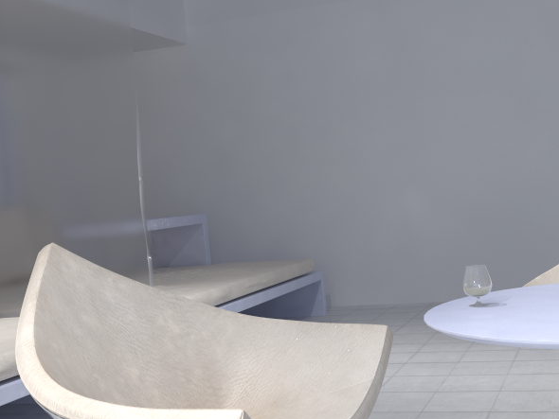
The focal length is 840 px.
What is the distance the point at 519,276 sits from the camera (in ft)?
18.2

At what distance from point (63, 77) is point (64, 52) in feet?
0.34

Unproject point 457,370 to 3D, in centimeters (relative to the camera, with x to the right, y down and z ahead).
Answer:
(77, 70, 359)

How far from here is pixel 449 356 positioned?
391 cm

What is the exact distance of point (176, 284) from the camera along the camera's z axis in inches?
180

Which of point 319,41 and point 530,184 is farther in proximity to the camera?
point 319,41

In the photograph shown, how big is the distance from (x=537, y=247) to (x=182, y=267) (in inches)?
94.8

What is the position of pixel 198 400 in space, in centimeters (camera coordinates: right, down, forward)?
(-20, 48, 210)

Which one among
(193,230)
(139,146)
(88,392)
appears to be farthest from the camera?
(193,230)

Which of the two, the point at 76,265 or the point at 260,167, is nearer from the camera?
the point at 76,265

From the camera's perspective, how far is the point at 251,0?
6.15 meters

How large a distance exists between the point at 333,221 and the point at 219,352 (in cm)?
384

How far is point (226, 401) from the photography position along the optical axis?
7.02 ft

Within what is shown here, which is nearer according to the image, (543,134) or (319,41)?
(543,134)

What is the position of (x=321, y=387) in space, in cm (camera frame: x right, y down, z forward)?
(10, 44, 207)

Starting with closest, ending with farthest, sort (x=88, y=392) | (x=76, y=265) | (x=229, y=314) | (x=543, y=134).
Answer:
(x=88, y=392)
(x=76, y=265)
(x=229, y=314)
(x=543, y=134)

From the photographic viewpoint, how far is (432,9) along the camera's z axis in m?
5.68

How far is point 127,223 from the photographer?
3627mm

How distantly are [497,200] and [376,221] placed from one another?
86 cm

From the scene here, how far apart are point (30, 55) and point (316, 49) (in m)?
2.65

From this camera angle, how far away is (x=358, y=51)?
5.88 meters

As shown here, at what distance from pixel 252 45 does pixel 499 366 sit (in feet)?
11.1

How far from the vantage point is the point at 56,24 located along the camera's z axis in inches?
146
